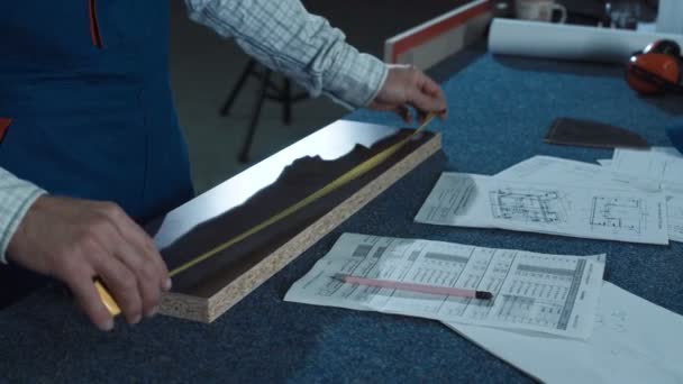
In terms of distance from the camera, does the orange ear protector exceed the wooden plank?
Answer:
Yep
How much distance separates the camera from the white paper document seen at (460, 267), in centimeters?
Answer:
132 cm
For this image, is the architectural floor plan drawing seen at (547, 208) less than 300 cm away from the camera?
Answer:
Yep
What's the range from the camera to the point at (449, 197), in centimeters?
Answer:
153 cm
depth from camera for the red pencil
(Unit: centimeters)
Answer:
128 cm
